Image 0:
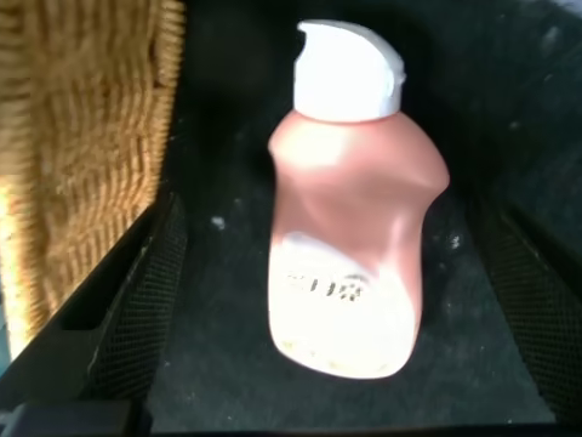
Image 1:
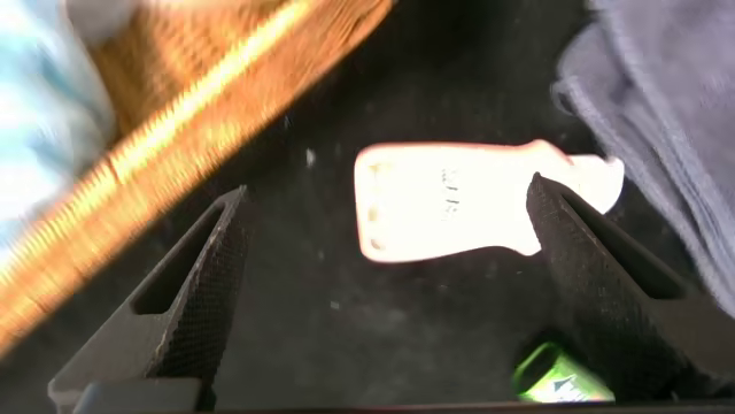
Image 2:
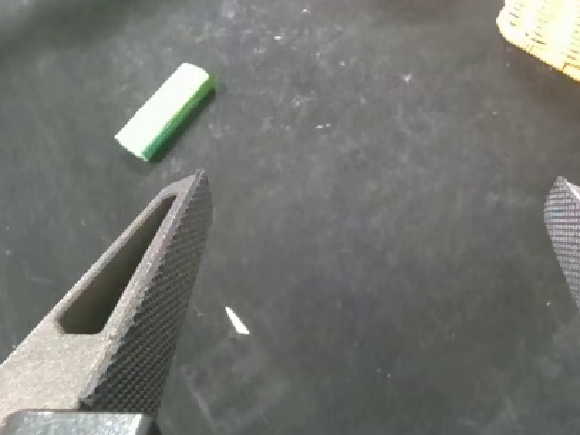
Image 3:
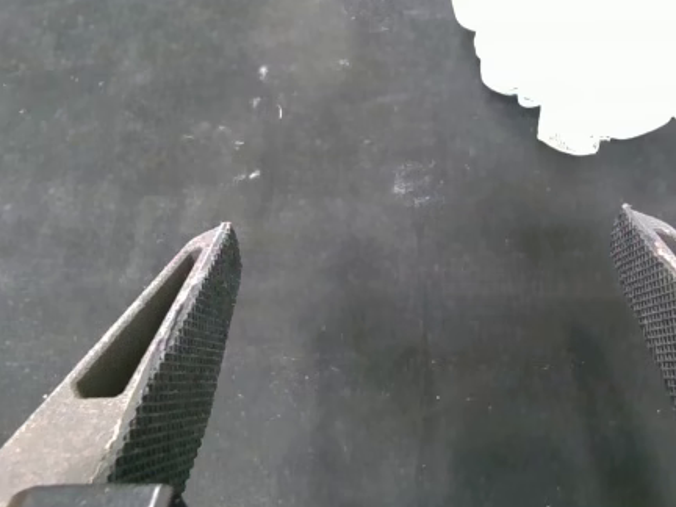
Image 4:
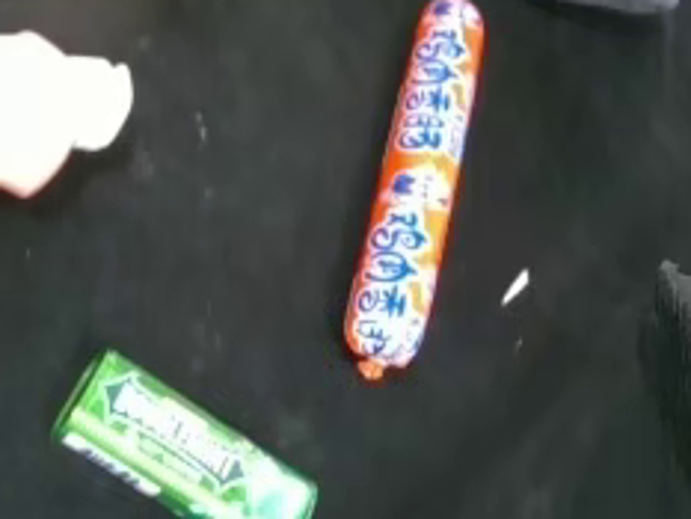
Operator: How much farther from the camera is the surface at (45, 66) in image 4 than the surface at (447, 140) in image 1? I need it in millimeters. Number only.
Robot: 104
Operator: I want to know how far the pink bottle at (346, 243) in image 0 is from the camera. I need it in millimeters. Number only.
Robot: 108
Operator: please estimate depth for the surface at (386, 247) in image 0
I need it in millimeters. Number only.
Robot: 107
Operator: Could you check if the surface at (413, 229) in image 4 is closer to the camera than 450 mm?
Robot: yes
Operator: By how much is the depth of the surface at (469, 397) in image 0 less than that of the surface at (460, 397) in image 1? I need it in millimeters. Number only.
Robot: 33
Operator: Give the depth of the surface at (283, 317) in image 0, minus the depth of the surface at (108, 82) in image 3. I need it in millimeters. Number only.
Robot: -139
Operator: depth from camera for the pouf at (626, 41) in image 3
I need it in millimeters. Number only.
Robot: 180
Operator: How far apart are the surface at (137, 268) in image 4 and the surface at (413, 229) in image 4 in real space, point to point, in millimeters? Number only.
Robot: 101
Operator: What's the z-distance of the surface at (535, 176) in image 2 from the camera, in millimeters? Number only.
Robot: 273
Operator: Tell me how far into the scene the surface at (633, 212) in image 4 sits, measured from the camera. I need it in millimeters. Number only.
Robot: 464
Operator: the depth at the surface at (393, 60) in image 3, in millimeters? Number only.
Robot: 253
